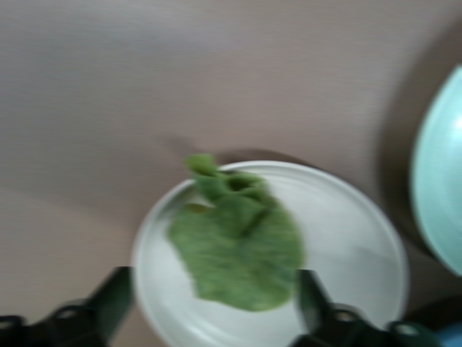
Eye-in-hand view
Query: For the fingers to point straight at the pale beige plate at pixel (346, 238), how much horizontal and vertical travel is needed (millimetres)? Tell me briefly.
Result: 95 mm right and 12 mm up, roughly.
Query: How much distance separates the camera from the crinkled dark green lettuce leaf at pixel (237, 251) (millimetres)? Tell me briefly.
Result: 212 mm.
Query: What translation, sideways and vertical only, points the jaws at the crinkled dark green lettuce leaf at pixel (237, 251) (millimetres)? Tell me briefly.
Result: Adjust 13 mm right and 2 mm up.
